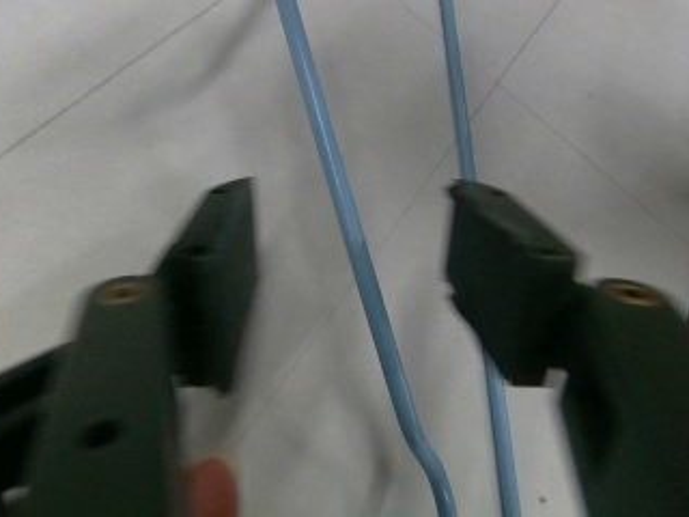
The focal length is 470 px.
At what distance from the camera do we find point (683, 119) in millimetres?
221

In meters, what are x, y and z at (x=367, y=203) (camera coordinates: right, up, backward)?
(0.007, 0.017, -0.145)

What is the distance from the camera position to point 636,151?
201 mm

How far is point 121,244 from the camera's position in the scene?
115mm

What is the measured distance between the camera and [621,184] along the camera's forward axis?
190 millimetres

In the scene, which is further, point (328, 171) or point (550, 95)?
point (550, 95)

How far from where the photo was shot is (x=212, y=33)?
14.7cm

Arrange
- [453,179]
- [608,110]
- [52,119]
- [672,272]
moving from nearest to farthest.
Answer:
1. [52,119]
2. [453,179]
3. [672,272]
4. [608,110]

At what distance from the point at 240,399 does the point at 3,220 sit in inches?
2.82

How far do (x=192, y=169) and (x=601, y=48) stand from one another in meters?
0.197

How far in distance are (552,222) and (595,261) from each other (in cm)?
2.1

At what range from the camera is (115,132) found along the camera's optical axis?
0.125 metres

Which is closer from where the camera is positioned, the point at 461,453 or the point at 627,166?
the point at 461,453

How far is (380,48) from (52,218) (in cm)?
12.4

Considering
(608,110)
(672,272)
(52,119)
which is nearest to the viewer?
(52,119)

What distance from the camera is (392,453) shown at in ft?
0.398

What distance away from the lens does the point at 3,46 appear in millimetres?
122

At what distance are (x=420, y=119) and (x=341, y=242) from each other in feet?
0.195

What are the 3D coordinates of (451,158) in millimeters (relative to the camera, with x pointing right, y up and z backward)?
(37, 35, -164)

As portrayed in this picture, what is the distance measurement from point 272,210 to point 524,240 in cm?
7.3

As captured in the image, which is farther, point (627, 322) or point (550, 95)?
point (550, 95)

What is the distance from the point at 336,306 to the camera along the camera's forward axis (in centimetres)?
13.0

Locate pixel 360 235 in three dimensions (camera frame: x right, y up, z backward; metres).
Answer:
(0.005, 0.007, -0.140)
